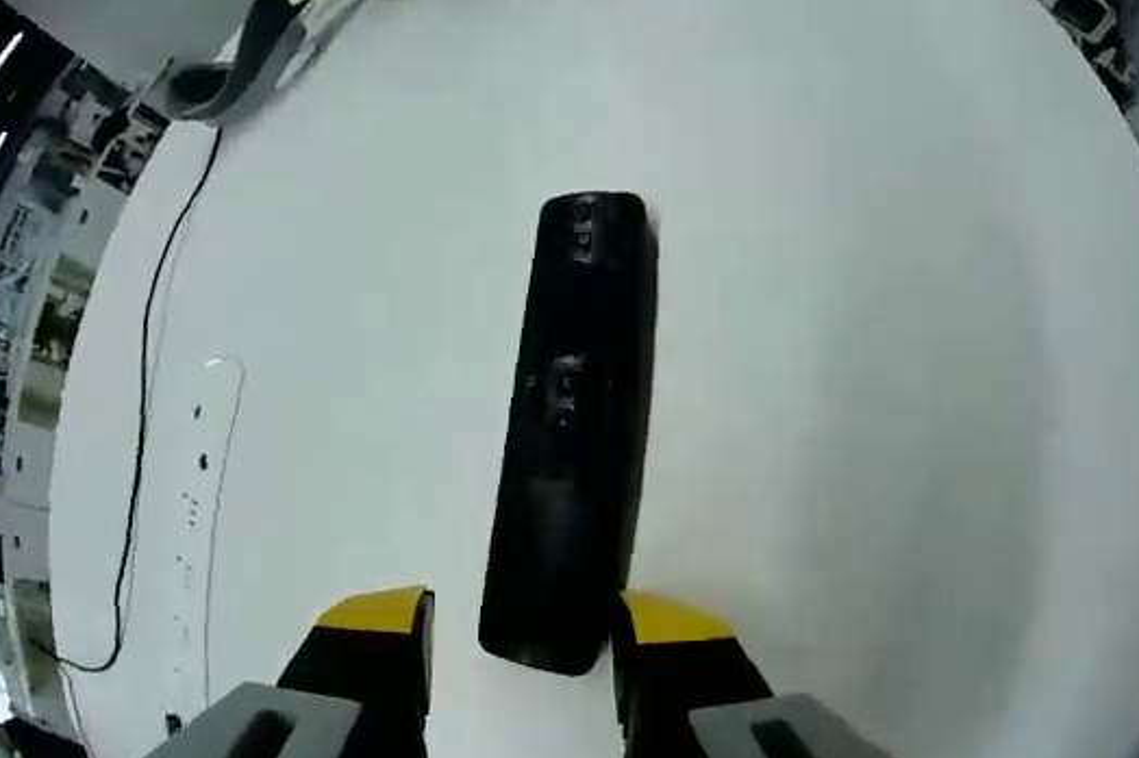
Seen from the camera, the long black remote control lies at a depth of 13.0cm.
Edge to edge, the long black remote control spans 4.2cm.
